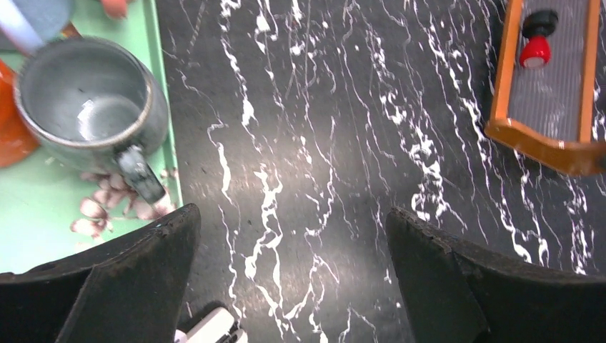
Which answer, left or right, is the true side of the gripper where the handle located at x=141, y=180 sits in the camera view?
left
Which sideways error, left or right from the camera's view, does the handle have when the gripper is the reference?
left
